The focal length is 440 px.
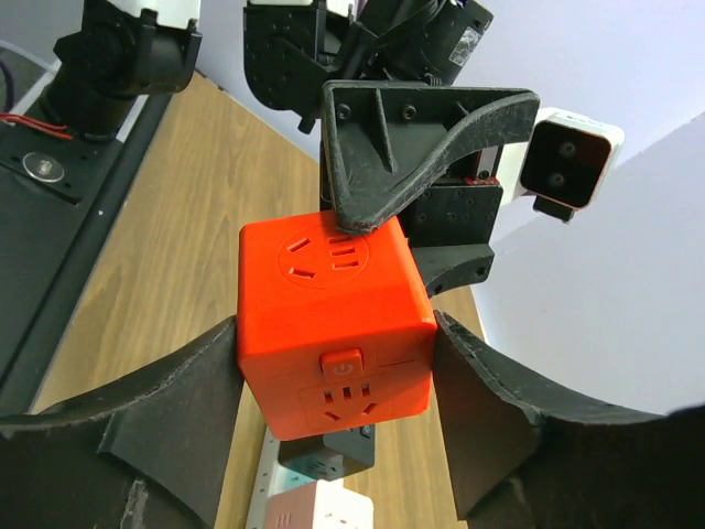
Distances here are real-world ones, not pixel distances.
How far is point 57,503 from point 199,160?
52.3cm

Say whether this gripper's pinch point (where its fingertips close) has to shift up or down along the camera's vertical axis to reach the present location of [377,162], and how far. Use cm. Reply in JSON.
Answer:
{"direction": "up", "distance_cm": 5.9}

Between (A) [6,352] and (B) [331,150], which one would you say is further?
(A) [6,352]

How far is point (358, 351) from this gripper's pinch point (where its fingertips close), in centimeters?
2.7

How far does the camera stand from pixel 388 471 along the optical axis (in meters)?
0.496

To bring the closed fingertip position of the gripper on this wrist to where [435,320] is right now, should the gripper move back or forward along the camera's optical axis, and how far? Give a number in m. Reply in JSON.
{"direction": "back", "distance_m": 0.019}

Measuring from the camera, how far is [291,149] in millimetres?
707

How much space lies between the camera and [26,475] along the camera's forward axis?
50mm

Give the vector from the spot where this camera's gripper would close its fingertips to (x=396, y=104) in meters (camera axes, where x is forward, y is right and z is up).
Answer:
(0.041, 0.023, 0.091)

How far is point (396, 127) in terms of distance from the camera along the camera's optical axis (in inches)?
7.50

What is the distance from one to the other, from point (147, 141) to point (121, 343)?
0.242m

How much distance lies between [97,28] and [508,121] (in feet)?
1.051

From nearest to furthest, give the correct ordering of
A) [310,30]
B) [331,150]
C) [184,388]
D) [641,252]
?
[184,388], [331,150], [310,30], [641,252]

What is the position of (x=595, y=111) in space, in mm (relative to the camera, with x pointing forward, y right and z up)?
(779, 435, 281)

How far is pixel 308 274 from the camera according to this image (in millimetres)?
134

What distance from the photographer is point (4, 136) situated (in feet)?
1.174

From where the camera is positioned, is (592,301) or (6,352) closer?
(6,352)

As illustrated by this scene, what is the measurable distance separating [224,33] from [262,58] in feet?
1.410

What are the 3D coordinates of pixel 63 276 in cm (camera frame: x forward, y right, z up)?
(34.3, -23.2, -0.7)

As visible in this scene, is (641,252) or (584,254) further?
(584,254)

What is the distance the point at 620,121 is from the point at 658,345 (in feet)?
1.343

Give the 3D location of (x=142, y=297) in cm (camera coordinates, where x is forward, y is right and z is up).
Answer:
(38.4, -18.8, -2.6)

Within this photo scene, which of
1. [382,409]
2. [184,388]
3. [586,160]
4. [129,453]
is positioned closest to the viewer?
[129,453]

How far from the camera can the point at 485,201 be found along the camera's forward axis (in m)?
0.240

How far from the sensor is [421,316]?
0.122 meters

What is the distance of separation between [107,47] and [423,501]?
0.554 m

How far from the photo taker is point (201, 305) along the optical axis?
1.390ft
